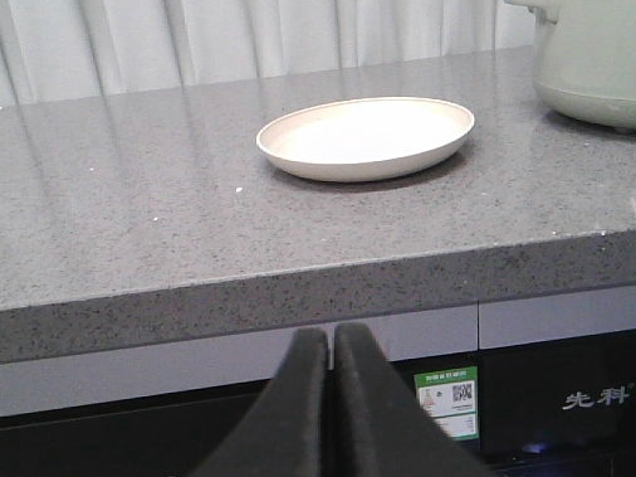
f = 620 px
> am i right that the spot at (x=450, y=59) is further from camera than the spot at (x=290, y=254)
yep
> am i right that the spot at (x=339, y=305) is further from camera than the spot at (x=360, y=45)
nope
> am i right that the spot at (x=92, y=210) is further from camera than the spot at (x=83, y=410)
yep
